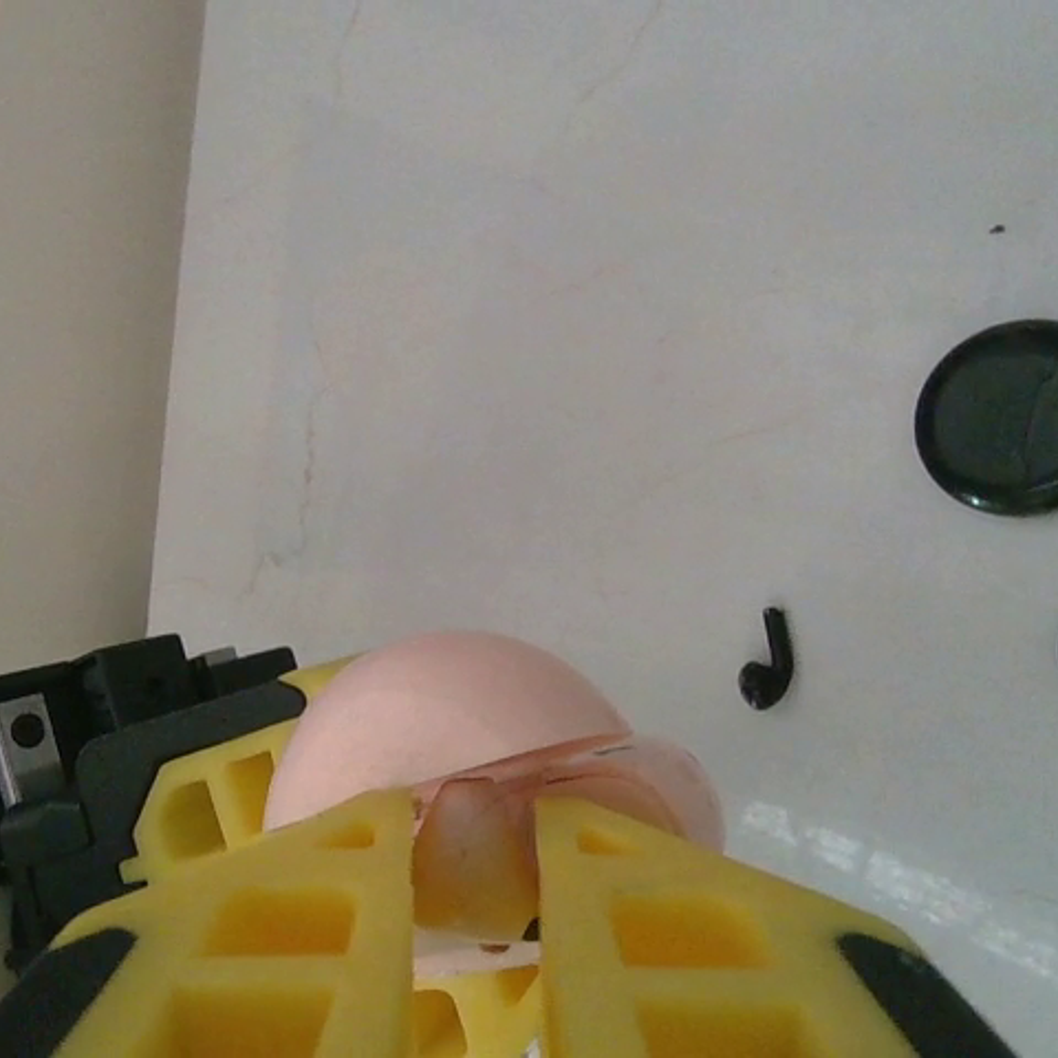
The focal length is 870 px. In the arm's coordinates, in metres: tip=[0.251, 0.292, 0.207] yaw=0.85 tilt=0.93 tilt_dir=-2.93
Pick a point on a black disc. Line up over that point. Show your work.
Black disc: pixel (1030, 417)
Going straight down, the gripper lands at: (484, 838)
Error right in the picture ≈ 0.008 m
Error up in the picture ≈ 0.065 m
Picture right, in the arm's axes = (cos(yaw), sin(yaw)) = (cos(0.85), sin(0.85)) = (0.660, 0.751)
Picture up, in the arm's axes = (-sin(yaw), cos(yaw)) = (-0.751, 0.660)
Move = error right × picture right + error up × picture up = 0.008 × (0.660, 0.751) + 0.065 × (-0.751, 0.660) = (-0.044, 0.049) m
New position = tip + move = (0.251, 0.292) + (-0.044, 0.049) = (0.207, 0.341) m
Distance to move = √((-0.044)² + 0.049²) = 0.066 m
Lined up before the move (within 0.02 m)? 0.066 ≥ 0.02, so no
